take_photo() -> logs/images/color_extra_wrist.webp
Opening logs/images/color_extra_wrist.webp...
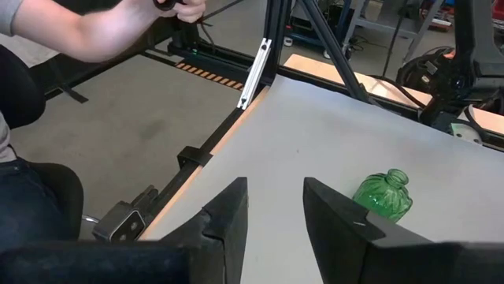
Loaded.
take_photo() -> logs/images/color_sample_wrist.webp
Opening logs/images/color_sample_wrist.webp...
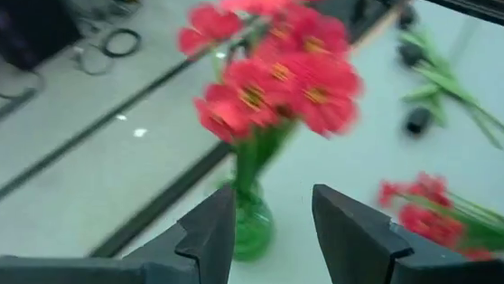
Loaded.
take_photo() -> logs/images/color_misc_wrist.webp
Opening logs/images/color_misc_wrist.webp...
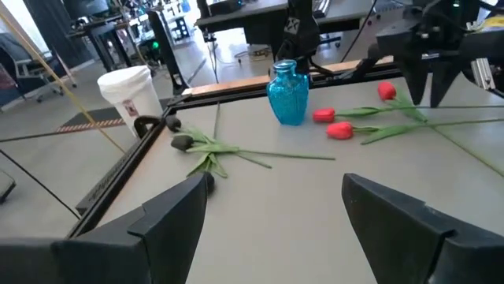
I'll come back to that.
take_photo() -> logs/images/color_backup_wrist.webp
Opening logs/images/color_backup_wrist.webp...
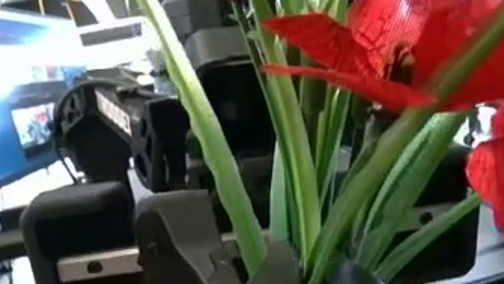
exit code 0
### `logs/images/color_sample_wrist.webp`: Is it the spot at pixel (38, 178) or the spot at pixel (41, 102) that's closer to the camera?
the spot at pixel (38, 178)

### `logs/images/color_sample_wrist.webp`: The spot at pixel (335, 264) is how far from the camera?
0.084 meters

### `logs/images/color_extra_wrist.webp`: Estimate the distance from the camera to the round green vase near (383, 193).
0.333 meters

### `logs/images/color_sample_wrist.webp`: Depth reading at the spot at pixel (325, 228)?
0.091 meters

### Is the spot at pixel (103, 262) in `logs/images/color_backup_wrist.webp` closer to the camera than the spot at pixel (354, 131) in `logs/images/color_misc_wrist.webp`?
yes

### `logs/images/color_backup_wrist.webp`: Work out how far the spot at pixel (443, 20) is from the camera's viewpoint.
0.090 meters

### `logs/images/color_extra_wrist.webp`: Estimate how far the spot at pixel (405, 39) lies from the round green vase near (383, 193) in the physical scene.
3.164 meters

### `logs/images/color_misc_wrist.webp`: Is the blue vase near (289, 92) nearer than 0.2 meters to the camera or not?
no

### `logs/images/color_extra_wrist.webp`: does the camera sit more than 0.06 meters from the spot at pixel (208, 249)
no

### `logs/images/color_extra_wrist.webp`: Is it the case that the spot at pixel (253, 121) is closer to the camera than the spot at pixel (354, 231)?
no

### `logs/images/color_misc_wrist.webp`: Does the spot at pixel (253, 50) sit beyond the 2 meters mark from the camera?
yes

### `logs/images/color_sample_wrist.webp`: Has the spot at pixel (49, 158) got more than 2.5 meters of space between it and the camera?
no

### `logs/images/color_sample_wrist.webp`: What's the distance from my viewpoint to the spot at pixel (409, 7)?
0.592 meters

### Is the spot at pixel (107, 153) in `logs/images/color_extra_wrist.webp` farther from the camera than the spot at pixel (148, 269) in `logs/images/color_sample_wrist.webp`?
yes

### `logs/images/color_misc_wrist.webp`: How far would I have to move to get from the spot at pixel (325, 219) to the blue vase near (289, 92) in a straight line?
0.260 meters

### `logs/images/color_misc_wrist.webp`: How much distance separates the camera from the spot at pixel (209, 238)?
0.351 meters

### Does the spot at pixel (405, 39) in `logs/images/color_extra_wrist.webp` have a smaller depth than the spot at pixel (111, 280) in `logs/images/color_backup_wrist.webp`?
no

